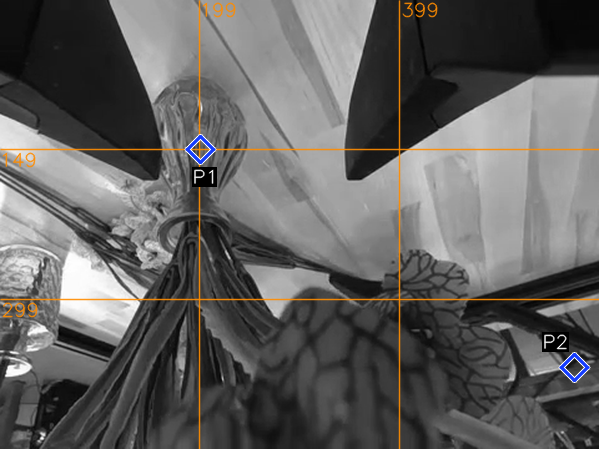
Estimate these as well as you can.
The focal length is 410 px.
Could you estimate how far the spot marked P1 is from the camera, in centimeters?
21.2 cm
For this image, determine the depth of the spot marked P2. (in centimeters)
141.2 cm
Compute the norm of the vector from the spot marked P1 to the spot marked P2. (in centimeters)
164.7 cm
